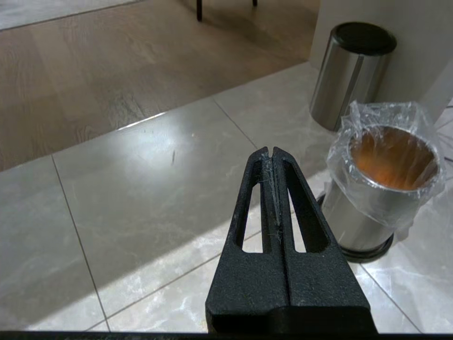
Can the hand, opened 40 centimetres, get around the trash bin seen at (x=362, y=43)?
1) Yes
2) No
1)

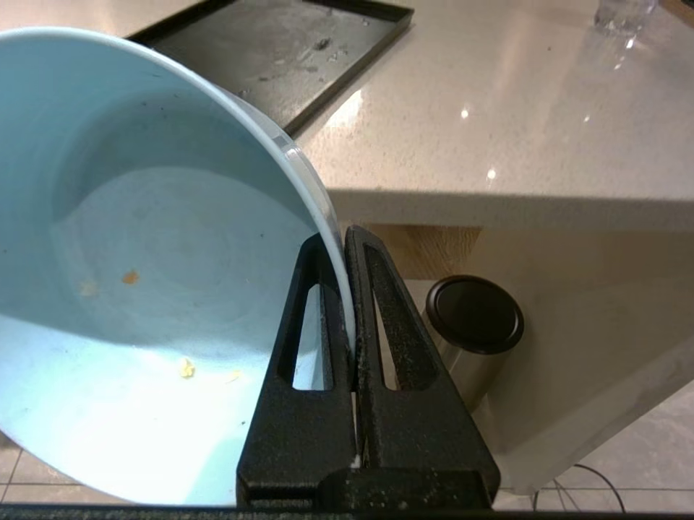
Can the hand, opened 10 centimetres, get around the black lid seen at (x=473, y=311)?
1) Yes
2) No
2)

